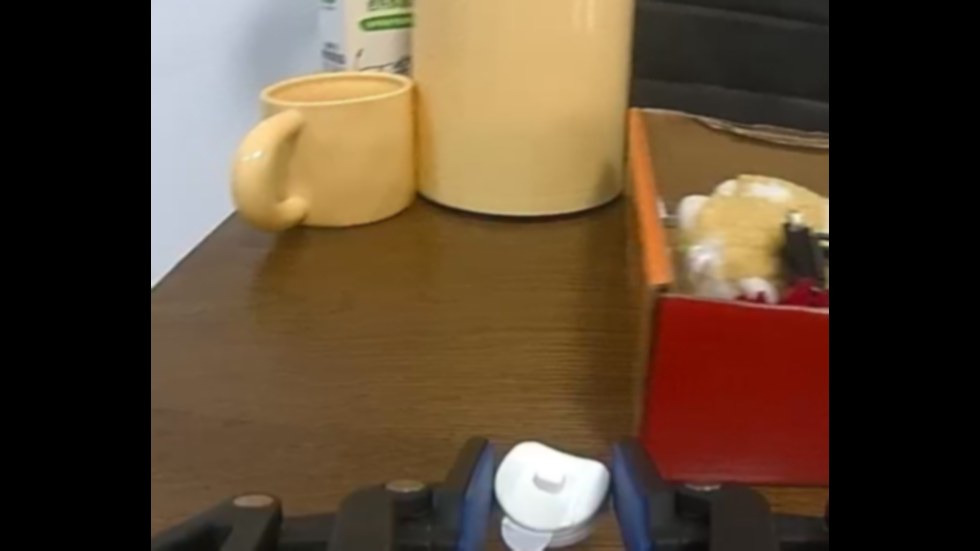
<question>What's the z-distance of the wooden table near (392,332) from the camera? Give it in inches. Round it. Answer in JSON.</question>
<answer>{"answer_in": 12}</answer>
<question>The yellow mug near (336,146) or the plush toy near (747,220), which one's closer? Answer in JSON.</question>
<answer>{"answer": "plush toy"}</answer>
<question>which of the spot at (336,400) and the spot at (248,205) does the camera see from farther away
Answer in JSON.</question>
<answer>{"answer": "spot at (248,205)"}</answer>
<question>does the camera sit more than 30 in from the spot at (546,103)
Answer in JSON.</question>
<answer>{"answer": false}</answer>
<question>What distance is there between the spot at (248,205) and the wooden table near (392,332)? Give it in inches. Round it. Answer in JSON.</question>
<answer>{"answer_in": 5}</answer>
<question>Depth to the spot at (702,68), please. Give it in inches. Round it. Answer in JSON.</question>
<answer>{"answer_in": 20}</answer>
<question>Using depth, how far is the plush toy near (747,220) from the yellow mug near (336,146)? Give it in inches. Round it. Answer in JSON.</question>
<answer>{"answer_in": 9}</answer>
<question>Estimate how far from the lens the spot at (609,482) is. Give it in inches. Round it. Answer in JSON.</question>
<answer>{"answer_in": 5}</answer>
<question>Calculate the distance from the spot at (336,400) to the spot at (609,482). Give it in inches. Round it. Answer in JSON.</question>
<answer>{"answer_in": 6}</answer>
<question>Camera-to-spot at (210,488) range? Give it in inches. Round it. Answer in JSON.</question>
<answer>{"answer_in": 8}</answer>
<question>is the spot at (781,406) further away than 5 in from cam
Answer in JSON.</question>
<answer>{"answer": true}</answer>
